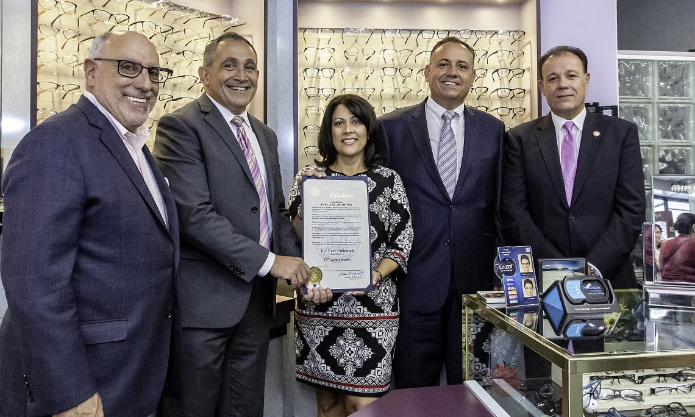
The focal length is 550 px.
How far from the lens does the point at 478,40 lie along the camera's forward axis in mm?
5059

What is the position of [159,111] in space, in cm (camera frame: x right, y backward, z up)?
(-144, -421, 74)

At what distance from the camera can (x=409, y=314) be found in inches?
113

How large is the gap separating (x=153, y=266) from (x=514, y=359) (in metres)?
1.18

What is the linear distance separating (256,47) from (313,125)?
82 cm

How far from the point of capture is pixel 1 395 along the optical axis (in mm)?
1731

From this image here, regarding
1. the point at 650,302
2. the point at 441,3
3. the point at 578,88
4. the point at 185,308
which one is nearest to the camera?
the point at 650,302

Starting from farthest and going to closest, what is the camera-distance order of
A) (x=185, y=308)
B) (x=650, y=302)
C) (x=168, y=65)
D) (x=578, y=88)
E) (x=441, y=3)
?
1. (x=441, y=3)
2. (x=168, y=65)
3. (x=578, y=88)
4. (x=185, y=308)
5. (x=650, y=302)

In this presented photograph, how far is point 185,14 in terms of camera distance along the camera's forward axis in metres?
4.30

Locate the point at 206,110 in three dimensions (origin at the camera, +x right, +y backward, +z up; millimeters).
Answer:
(-644, -2521, 448)

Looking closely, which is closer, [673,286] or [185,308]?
[673,286]

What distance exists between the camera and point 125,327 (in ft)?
5.68

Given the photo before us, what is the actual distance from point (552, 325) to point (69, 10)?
3548 millimetres

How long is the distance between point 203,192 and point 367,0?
10.8 feet

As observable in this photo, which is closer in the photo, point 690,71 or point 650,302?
point 650,302

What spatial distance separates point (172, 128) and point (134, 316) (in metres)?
1.00

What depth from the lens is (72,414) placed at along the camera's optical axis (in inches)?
62.4

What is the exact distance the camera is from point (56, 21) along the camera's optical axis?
3553 millimetres

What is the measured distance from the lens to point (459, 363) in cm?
287

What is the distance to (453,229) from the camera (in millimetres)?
2887

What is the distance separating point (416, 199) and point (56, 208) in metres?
1.83

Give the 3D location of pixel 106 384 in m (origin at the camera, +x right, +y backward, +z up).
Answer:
(-0.75, -1.72, -0.55)
